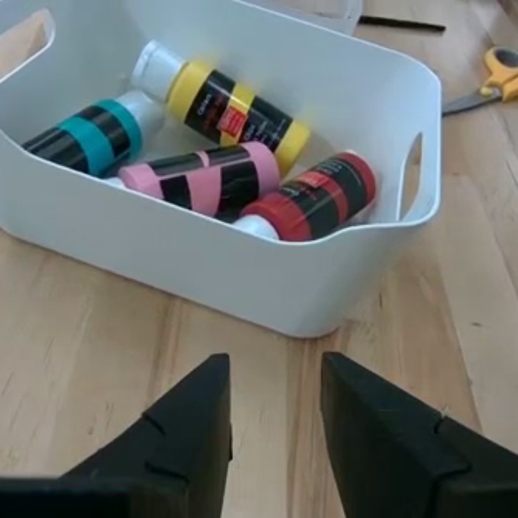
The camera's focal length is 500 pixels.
The planar move that aligns the end effector with the pink-purple bottle is 2.1 cm to the left and 2.1 cm up.
Viewed through the wrist-mounted camera, the white bin at column 348, row 86 is displaced vertically from the gripper's boresight by 6.3 cm up.
For the fingertips to be even with the pink-purple bottle, the arm must advance 13.5 cm.
The white bin at column 348, row 86 lies ahead of the gripper tips, along the gripper axis, by 18.5 cm.
